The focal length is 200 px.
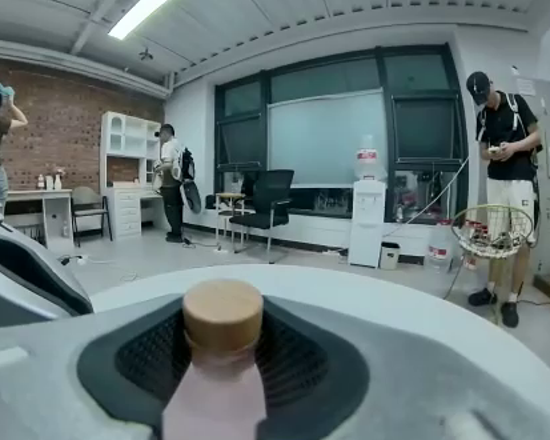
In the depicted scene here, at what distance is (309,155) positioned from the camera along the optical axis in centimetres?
265.8

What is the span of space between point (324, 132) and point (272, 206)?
1.404 m

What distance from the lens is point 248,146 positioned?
9.615 feet

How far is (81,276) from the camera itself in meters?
1.198

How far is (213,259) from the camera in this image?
1.987 metres

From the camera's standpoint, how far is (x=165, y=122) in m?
3.080

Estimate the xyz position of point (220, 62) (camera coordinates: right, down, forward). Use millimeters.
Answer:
(-727, -2381, 2409)

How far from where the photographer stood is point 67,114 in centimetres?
156.9

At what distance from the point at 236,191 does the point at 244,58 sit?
2.015 metres

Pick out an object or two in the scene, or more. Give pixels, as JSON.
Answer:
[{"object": "container", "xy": [215, 394]}]

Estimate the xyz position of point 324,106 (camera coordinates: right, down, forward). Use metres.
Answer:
(0.711, -1.488, 2.464)

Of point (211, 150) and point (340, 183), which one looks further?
point (211, 150)

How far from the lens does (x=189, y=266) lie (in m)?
1.771

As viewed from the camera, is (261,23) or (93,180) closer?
(261,23)

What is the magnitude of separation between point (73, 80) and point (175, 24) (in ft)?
5.538

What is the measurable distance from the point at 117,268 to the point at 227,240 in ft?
4.694

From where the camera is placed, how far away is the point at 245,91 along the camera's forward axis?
2.827 m
